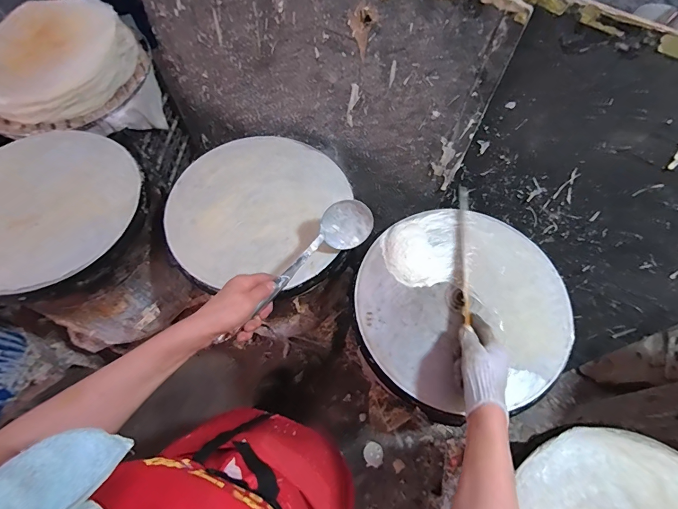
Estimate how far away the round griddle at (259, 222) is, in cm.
75.8
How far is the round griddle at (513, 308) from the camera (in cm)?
66.6
